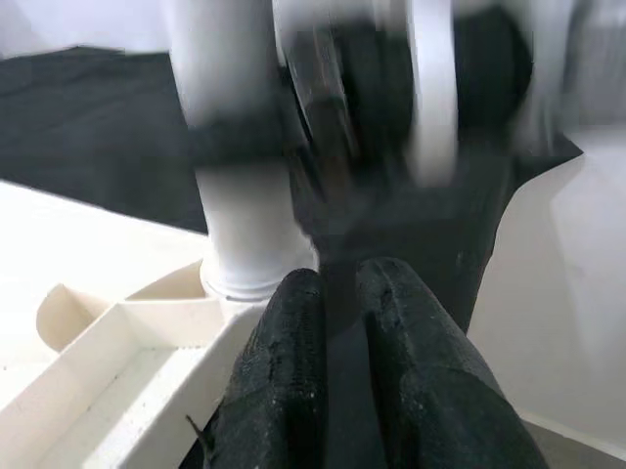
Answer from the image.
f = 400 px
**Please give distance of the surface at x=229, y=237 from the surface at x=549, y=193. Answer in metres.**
roughly 0.521 m

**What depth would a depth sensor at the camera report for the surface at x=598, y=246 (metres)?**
roughly 0.578 m

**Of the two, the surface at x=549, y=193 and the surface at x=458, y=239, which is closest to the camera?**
the surface at x=458, y=239

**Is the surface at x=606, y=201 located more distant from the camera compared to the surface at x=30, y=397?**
yes

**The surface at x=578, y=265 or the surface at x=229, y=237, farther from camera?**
the surface at x=578, y=265

